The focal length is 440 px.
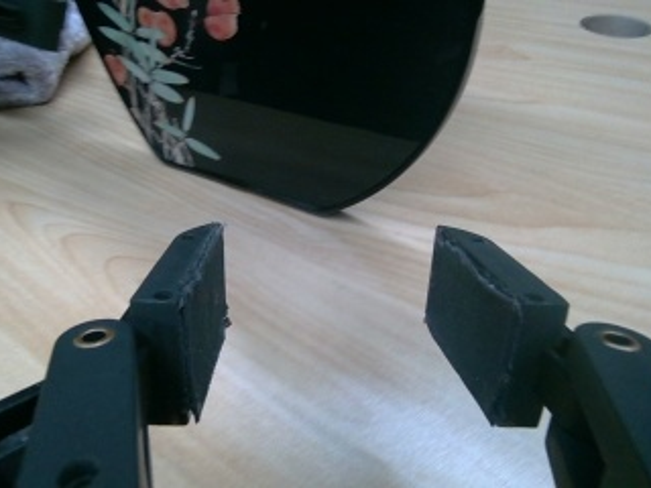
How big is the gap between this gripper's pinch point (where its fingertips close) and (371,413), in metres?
0.055

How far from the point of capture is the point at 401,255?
186mm

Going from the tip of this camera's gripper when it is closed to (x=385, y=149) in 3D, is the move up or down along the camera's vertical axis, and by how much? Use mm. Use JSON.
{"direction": "up", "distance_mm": 41}

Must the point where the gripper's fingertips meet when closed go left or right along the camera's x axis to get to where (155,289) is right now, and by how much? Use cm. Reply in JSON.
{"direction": "left", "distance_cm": 2.9}

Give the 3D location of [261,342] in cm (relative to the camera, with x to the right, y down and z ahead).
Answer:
(-2.3, 3.5, 15.7)

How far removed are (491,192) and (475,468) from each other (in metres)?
0.129

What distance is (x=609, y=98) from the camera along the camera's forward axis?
277mm

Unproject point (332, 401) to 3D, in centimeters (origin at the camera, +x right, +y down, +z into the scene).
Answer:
(0.2, 5.0, 14.1)

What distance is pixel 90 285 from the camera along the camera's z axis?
174 mm

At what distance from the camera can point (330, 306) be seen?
0.168 metres

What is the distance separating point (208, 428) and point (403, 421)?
6.0cm

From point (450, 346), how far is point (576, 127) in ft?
0.695

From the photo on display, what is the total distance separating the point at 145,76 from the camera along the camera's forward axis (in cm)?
20.1

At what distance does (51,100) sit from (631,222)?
0.343 m

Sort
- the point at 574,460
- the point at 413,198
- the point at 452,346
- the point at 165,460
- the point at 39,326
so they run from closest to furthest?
the point at 574,460 → the point at 452,346 → the point at 165,460 → the point at 39,326 → the point at 413,198

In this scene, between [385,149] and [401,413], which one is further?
[385,149]

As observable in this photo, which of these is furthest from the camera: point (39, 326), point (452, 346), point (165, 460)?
point (39, 326)

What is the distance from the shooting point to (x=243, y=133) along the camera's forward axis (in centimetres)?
19.3

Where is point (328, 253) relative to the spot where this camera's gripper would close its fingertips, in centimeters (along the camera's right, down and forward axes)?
(0.1, -0.3, 7.4)

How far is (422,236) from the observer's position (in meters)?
0.194

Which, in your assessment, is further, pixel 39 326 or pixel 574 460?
pixel 39 326

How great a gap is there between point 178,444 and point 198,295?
0.078 m

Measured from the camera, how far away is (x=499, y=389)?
0.079 meters

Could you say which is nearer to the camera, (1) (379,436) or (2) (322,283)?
(1) (379,436)

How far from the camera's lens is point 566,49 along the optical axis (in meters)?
0.328

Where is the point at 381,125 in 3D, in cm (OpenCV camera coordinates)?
(2.0, -4.2, 15.9)

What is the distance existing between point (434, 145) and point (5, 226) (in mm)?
221
